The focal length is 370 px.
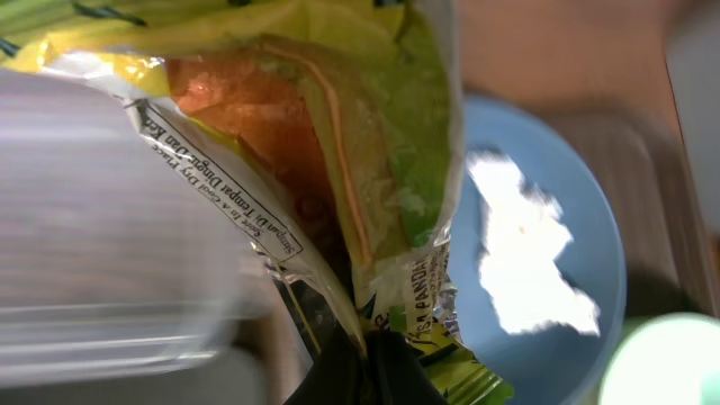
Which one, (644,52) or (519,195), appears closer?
(519,195)

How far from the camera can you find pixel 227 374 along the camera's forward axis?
0.24 metres

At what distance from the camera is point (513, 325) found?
25.2 cm

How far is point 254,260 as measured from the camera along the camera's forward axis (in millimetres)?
248

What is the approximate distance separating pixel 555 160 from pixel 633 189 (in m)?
0.10

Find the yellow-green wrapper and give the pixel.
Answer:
(339, 169)

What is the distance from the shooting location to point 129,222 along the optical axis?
24.6 centimetres

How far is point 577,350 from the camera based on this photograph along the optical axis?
221 millimetres

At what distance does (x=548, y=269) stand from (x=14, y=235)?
0.35 metres

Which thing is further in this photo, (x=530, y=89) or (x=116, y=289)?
(x=530, y=89)

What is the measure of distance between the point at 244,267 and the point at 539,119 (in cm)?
24.3

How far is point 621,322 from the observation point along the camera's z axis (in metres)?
0.21

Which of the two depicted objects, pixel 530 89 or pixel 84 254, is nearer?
pixel 84 254

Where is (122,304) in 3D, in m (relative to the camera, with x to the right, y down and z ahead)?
(-0.159, 0.067, 0.239)

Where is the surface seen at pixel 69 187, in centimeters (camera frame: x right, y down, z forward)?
(-19.9, -1.1, 24.5)

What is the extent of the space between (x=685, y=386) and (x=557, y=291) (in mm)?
124

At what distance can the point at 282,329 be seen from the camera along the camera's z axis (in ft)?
0.81

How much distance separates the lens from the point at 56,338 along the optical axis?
23.4 cm
